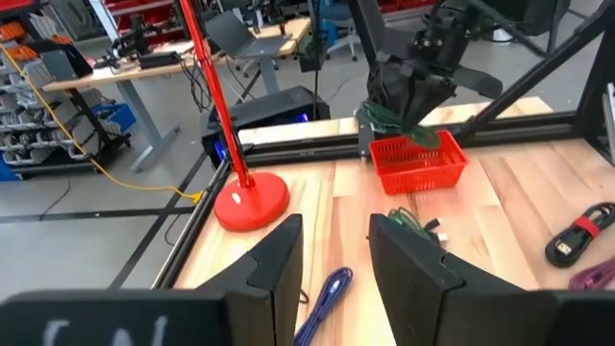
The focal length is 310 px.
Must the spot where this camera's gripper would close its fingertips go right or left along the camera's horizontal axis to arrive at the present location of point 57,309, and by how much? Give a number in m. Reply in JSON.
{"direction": "left", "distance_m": 0.039}

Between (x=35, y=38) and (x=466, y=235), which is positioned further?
(x=35, y=38)

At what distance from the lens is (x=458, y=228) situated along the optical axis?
0.480 metres

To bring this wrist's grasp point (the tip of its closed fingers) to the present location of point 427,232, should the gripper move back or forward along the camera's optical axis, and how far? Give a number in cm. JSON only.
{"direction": "forward", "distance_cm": 36.2}

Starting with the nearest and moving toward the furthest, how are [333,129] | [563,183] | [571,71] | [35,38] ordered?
[563,183], [333,129], [35,38], [571,71]

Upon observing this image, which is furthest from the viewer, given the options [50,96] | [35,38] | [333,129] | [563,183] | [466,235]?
[50,96]

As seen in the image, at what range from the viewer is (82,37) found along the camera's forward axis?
482.0 centimetres

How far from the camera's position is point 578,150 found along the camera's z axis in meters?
0.564

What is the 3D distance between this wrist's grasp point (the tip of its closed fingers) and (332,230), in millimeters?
425

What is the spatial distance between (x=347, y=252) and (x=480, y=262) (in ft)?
0.614

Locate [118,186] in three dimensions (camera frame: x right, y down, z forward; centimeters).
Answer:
(-152.0, 8.7, 245.1)

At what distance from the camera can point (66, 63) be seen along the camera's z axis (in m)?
2.063

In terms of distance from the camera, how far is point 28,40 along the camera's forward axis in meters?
2.119

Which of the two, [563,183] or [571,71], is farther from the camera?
[571,71]

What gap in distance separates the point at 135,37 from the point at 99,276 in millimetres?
1591

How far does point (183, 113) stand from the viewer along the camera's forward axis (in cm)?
340.5

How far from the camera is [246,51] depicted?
178.9 cm

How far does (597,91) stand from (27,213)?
3.272 m

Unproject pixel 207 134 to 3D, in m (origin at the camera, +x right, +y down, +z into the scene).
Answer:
(-0.428, -0.174, 1.290)

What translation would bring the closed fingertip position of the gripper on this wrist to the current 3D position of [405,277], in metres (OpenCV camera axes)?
(0.013, 0.006, -0.033)

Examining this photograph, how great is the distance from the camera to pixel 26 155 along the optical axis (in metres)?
2.682

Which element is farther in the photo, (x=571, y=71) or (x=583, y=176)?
(x=571, y=71)

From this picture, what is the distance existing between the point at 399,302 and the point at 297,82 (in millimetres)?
3337

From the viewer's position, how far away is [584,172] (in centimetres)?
52.0

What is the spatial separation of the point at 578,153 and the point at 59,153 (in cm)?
347.7

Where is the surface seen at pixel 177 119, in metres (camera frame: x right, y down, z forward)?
(-1.416, -0.601, 3.304)

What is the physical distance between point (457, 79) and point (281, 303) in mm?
369
